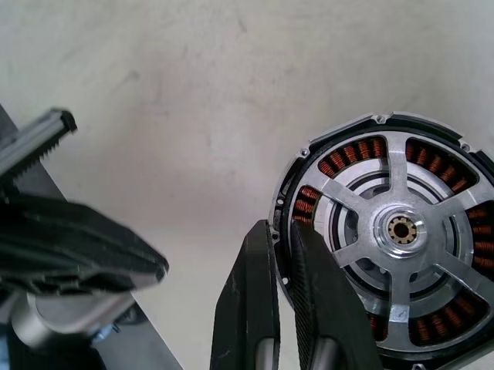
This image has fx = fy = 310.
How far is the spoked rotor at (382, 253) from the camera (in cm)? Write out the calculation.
Real size ≈ 7.1 cm
Edges: (382, 116), (382, 353)
Size in pixels = 353 - 116 = 237 px
Depth = focal length * real size / size in pixels = 310 * 7.1 / 237 = 9.3 cm
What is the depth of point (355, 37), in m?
0.162
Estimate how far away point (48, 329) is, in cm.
29.9
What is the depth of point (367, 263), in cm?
9.3
